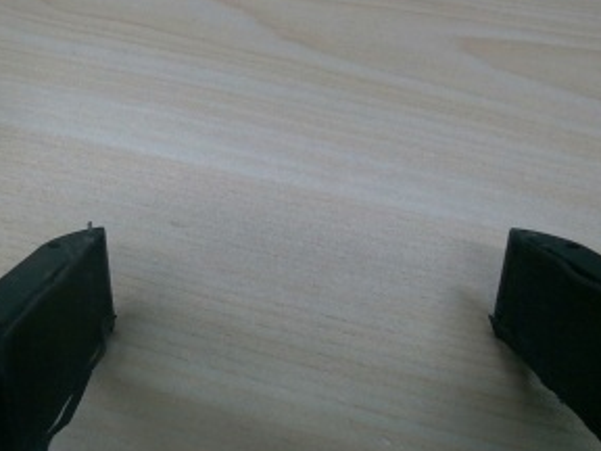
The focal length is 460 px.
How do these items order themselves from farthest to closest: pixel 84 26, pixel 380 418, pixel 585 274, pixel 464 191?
pixel 84 26 > pixel 464 191 > pixel 380 418 > pixel 585 274

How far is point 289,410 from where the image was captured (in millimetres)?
93

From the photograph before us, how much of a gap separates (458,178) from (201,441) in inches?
3.49

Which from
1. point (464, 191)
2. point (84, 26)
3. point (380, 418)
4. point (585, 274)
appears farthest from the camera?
point (84, 26)

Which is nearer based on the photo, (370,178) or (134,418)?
(134,418)

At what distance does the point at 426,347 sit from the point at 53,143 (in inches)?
4.30

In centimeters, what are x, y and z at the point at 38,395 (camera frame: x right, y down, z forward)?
(-3.5, 2.3, 5.8)

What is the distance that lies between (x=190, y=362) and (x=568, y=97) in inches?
5.06

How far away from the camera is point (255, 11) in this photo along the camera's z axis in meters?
0.149

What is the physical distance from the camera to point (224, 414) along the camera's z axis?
9.2 cm

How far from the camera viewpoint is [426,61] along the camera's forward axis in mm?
142

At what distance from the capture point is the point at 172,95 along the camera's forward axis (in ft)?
0.427

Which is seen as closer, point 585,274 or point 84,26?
point 585,274

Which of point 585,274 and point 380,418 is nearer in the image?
point 585,274

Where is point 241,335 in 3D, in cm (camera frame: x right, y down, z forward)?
(-1.3, 2.4, 10.0)

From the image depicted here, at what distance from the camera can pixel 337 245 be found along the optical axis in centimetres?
11.1

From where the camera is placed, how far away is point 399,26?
149 mm

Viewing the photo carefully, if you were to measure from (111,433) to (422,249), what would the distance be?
3.14 inches

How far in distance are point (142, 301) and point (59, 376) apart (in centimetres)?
3.8

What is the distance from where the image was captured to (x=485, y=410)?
96mm

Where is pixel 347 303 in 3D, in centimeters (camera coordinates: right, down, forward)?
(1.0, 1.8, 10.5)

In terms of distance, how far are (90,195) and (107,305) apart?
0.042m

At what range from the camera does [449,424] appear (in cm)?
9.4
